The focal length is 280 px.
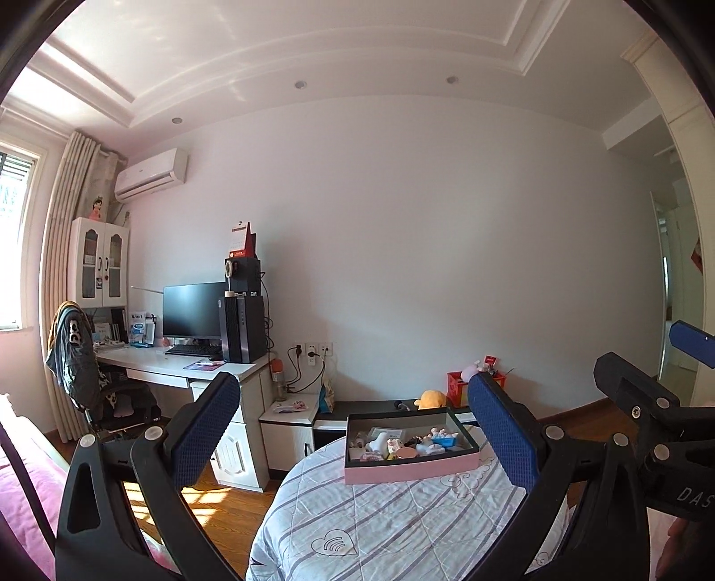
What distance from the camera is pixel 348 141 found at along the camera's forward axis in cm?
172.6

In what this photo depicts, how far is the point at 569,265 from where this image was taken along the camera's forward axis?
160.6 centimetres

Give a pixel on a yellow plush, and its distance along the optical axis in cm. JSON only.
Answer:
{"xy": [431, 399], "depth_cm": 136.9}

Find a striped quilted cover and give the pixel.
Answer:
(380, 532)

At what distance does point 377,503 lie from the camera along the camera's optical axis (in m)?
0.392

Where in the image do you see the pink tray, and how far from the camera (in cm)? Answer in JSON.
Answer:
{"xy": [411, 472], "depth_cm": 45.8}

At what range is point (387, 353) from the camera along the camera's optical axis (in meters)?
1.675

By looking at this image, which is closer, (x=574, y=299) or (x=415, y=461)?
(x=415, y=461)

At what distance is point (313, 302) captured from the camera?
1708 mm

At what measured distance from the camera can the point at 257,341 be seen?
4.967 ft

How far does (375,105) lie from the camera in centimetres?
171.6

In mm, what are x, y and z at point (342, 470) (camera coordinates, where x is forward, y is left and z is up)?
(508, 19, -380)

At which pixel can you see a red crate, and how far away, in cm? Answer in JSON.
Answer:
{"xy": [460, 388], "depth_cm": 143.2}

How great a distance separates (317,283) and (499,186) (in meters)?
1.450

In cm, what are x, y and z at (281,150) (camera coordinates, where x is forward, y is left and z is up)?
(175.5, 51.0, 103.9)

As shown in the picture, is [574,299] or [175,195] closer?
[574,299]

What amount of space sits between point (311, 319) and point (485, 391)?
164.5 cm

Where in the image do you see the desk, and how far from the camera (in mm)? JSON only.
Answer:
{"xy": [179, 364], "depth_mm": 1308}

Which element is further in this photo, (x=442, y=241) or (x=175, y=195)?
(x=175, y=195)

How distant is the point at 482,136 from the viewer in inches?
65.52

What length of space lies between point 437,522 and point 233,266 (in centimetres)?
147.8

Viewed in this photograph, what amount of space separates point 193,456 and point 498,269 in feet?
6.215
